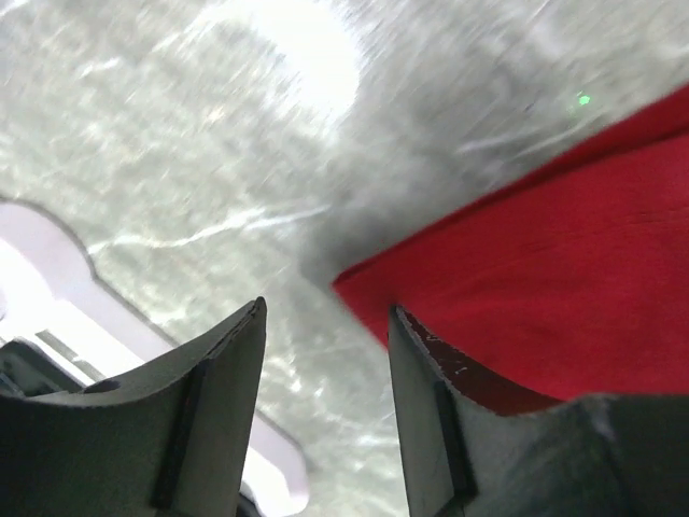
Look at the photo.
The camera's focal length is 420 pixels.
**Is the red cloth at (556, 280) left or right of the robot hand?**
I'd say right.

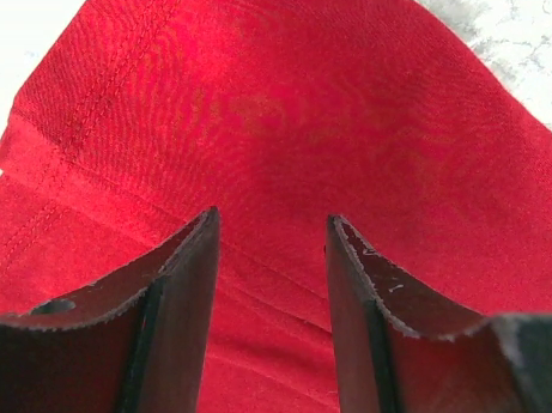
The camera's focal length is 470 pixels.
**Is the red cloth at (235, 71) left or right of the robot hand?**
I'd say left.

